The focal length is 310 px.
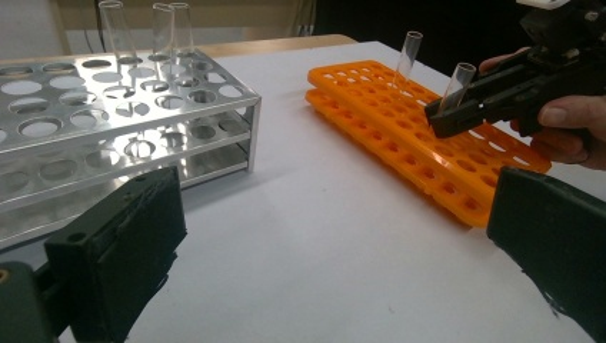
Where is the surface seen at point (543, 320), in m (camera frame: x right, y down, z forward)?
(0.171, 0.106, 0.218)

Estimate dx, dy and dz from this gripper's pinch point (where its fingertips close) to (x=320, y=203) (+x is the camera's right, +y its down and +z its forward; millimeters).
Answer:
(6, 20, 152)

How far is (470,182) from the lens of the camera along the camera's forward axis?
24.7 cm

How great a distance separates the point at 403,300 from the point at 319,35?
151.7 centimetres

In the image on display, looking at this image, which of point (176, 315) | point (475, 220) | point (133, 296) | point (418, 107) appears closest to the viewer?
point (133, 296)

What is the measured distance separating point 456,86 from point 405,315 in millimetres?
190

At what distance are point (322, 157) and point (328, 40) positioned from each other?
1.484 feet

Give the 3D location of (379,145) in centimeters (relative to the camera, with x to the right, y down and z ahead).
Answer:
(7.7, -2.7, 31.3)

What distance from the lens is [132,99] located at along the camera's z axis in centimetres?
19.9

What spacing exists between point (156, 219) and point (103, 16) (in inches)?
8.34

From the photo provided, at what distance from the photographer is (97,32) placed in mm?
1314

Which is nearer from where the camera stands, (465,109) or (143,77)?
(143,77)

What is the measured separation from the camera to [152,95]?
0.679 ft

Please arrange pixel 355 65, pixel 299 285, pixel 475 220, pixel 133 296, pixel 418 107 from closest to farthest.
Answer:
pixel 133 296 → pixel 299 285 → pixel 475 220 → pixel 418 107 → pixel 355 65

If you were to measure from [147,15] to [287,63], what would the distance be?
1.259 m

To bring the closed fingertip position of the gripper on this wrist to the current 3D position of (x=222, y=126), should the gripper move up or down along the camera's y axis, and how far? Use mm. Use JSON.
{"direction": "up", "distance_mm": 43}

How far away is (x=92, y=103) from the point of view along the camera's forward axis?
0.189 m

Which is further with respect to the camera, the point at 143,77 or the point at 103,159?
the point at 143,77

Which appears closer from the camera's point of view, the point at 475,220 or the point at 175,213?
the point at 175,213

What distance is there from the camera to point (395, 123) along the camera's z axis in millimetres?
297

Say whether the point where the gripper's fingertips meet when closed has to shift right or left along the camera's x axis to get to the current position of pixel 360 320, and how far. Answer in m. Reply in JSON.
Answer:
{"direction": "right", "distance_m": 0.027}

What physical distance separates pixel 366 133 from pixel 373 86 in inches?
2.66

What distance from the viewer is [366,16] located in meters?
1.414

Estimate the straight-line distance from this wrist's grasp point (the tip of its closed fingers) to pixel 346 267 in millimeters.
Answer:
126

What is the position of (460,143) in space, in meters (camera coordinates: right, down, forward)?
(0.150, -0.027, 0.292)

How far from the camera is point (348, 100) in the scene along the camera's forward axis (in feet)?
1.055

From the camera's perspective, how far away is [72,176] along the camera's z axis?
180 millimetres
